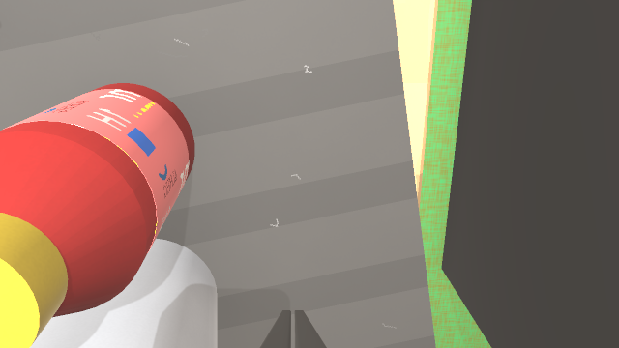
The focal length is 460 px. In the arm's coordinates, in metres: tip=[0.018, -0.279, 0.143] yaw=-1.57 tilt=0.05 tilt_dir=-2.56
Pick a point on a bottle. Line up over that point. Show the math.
Bottle: at (84, 201)
Spot straight below the gripper: (285, 189)
Gap right in the picture ≈ -0.048 m
Gap up in the picture ≈ 0.032 m (measured in the arm's xy plane; from this camera angle, the point appears below the landing spot)
Picture right, in the arm's axes = (cos(yaw), sin(yaw)) = (cos(-1.57), sin(-1.57)) = (0.001, -1.000)
Picture up, in the arm's axes = (-sin(yaw), cos(yaw)) = (1.000, 0.001)
Move = gap right × picture right + gap up × picture up = -0.048 × (0.001, -1.000) + 0.032 × (1.000, 0.001) = (0.032, 0.048) m
Target = tip + move = (0.018, -0.279) + (0.032, 0.048) = (0.050, -0.231) m
Length of the move = √(0.032² + 0.048²) = 0.058 m
Lined up before moving (within 0.02 m)? 0.058 ≥ 0.02, so no
